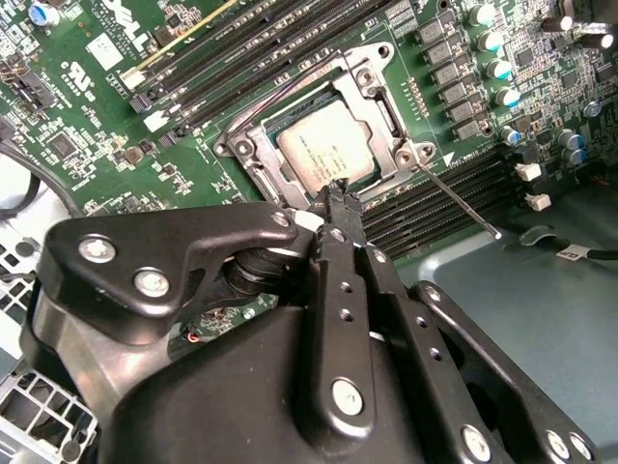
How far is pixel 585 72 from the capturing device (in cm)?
18.5

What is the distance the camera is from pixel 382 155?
7.79 inches

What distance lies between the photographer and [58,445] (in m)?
0.215

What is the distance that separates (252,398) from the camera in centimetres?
6.4

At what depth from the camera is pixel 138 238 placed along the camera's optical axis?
0.262ft

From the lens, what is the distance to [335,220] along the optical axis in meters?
0.141

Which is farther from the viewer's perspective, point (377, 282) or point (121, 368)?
point (377, 282)

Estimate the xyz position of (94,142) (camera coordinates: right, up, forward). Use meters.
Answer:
(-0.114, 0.047, 0.203)

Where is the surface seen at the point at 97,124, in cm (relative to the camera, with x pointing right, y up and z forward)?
(-11.0, 5.5, 19.8)

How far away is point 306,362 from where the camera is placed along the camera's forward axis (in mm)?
72

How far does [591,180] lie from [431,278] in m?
0.104

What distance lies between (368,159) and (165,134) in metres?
0.101

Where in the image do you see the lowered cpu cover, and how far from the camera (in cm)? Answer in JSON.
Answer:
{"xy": [385, 101], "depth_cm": 18.9}

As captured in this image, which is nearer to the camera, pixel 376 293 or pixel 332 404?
pixel 332 404

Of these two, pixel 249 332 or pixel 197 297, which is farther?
pixel 197 297

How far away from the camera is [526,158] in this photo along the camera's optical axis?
0.188 meters

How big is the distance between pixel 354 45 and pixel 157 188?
0.425 ft

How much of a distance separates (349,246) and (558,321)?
0.112 meters
